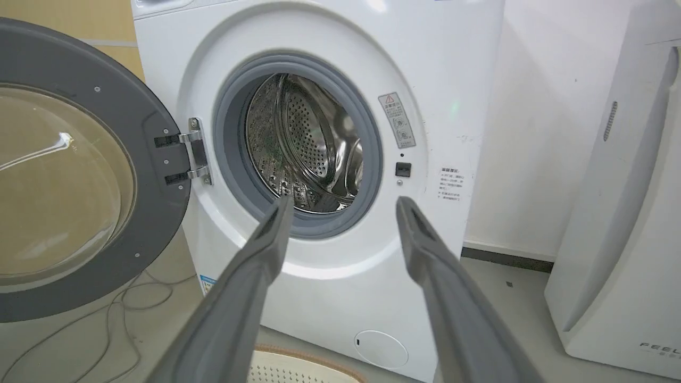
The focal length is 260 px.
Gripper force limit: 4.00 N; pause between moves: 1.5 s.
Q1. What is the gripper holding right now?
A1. Nothing

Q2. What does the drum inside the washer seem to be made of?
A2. The drum seems to be made of shiny metal.

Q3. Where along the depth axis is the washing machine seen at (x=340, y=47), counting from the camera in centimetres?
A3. about 36.2 centimetres

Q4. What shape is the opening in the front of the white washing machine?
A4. Round

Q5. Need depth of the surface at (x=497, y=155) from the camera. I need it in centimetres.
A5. about 76.9 centimetres

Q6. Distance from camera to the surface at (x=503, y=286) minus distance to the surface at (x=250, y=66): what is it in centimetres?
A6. about 37.9 centimetres

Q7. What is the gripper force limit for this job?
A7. The gripper force limit is 4.00 N.

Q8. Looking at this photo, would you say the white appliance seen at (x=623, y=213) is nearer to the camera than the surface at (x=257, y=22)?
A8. no

